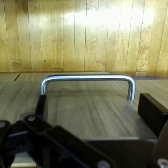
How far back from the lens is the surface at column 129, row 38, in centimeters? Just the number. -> 93.5
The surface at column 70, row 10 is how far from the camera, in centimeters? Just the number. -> 84.4
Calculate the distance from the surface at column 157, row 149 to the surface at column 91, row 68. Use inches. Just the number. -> 34.5
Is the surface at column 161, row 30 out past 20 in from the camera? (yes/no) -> yes
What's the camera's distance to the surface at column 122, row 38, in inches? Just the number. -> 36.6
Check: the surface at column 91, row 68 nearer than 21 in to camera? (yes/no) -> no
